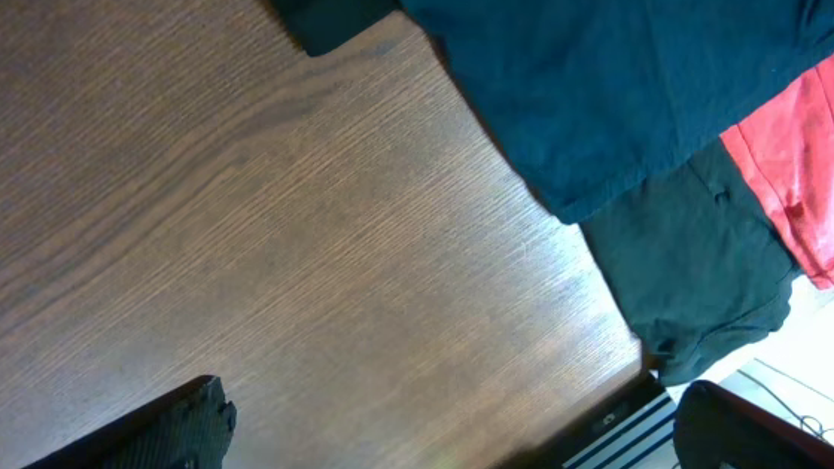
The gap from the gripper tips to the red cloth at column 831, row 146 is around 34.5 centimeters.
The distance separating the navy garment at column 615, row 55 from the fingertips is 22.6 centimeters.
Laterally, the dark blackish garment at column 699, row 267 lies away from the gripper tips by 17.4 centimeters right.
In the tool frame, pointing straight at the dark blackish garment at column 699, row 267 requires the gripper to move down.
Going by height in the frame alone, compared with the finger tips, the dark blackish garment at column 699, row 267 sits higher.
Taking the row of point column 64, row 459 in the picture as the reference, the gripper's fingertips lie above it.
